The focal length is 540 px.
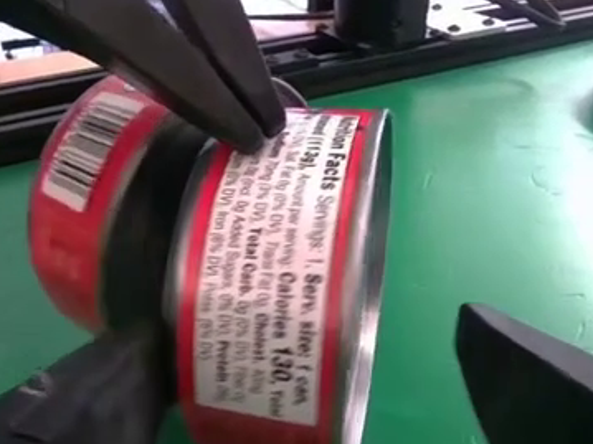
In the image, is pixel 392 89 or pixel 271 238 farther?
pixel 392 89

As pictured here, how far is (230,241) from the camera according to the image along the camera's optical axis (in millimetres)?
93

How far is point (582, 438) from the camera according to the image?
72 mm

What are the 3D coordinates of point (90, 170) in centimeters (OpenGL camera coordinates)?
(-4.4, 1.1, -11.4)

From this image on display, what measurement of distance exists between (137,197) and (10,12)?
41 mm

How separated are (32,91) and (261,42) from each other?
0.484 feet

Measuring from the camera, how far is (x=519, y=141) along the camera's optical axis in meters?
0.288

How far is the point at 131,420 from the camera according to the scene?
0.257 ft

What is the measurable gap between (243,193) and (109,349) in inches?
1.38

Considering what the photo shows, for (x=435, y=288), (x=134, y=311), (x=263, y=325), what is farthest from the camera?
(x=435, y=288)

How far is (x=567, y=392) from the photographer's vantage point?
7.5 centimetres

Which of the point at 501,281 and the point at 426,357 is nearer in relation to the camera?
the point at 426,357

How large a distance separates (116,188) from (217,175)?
0.079ft

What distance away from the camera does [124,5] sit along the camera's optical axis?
0.090 m

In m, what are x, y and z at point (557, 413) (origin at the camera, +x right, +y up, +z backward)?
(0.037, -0.027, -0.077)

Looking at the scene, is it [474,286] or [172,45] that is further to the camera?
[474,286]

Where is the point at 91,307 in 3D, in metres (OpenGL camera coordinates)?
(-0.044, -0.018, -0.113)

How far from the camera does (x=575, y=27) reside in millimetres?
412

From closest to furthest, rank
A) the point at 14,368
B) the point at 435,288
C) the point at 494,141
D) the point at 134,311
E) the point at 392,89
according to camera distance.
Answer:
the point at 134,311
the point at 14,368
the point at 435,288
the point at 494,141
the point at 392,89

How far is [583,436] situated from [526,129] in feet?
0.839

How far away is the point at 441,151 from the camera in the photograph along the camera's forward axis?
0.281 m

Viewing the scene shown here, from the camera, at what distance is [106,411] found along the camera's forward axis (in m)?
0.069
